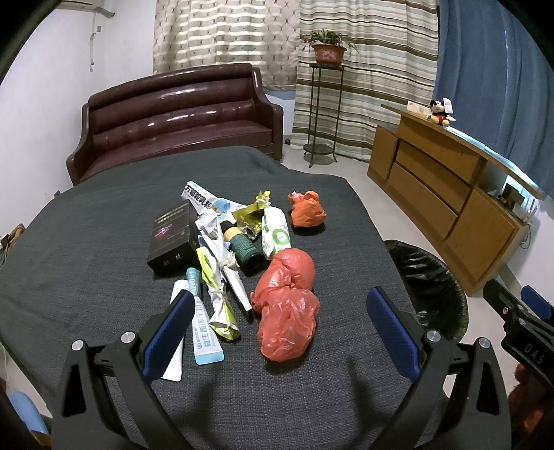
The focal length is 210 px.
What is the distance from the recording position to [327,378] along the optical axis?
12.7 cm

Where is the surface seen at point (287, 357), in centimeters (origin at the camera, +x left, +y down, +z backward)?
(-0.5, 8.1, -12.0)

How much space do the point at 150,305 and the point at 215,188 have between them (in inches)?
8.23

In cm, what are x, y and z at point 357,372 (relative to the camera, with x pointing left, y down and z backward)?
(-5.8, 10.7, -12.8)

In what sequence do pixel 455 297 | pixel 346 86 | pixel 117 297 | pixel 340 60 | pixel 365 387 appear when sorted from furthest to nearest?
1. pixel 346 86
2. pixel 340 60
3. pixel 455 297
4. pixel 117 297
5. pixel 365 387

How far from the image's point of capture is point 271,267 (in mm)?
161

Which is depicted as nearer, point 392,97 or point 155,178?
point 155,178

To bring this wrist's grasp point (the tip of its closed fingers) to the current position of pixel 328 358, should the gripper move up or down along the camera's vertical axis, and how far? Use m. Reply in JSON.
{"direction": "down", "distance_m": 0.062}

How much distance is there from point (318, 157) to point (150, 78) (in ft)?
5.77

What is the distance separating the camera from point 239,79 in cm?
162.0

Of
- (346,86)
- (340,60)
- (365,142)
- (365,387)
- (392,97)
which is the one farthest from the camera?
(365,142)

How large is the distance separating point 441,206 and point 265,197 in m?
1.12

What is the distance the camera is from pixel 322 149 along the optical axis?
1.78 m

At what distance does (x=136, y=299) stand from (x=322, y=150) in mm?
1842

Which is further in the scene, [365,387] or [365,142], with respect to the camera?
[365,142]

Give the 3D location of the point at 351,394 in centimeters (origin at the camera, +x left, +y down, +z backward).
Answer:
(-5.2, 11.8, -11.5)

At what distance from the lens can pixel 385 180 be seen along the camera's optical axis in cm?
142.3

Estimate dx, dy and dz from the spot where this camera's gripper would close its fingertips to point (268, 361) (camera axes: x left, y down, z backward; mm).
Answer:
(9, 62, -7)

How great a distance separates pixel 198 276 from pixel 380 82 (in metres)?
2.00

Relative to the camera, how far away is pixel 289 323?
126mm

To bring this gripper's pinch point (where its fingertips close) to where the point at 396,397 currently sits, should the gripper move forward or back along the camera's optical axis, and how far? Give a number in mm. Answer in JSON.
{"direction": "back", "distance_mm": 24}

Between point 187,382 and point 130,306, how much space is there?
0.315ft

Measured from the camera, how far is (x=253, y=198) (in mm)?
297

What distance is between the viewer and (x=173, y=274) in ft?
0.63

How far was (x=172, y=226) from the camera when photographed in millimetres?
203

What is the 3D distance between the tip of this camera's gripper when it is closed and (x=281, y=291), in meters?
0.01

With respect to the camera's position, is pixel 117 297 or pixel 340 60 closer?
pixel 117 297
